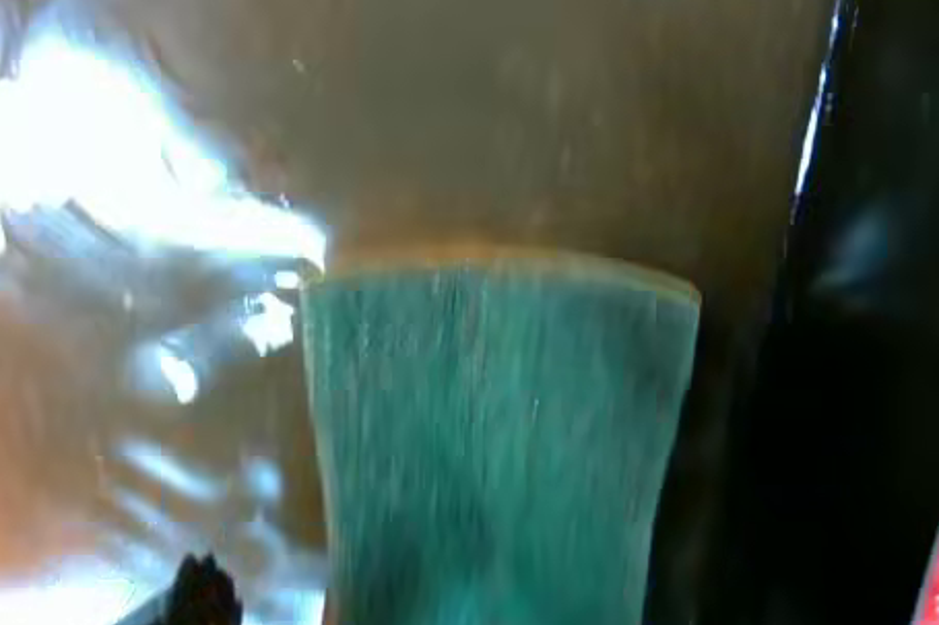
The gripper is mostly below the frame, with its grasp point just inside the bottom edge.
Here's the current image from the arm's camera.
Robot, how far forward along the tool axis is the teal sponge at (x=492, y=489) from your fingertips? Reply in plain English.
0.010 m more.

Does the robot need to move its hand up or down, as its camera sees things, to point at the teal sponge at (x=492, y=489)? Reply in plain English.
It has to go up to point at the teal sponge at (x=492, y=489).

